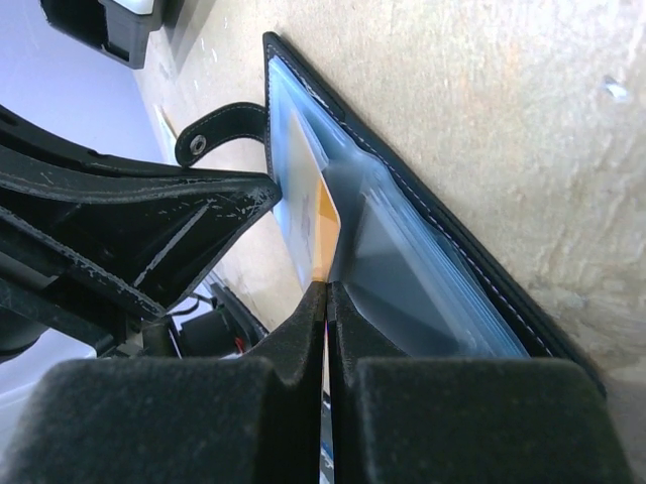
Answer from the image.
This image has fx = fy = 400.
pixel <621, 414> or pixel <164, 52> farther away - Pixel <164, 52>
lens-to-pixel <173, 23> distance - 0.29 metres
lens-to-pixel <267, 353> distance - 0.08 metres
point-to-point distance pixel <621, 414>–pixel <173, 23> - 0.34 metres
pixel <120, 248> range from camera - 0.17 metres
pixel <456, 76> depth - 0.09 metres
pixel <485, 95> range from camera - 0.08 metres
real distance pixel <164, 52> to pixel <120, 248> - 0.26 metres
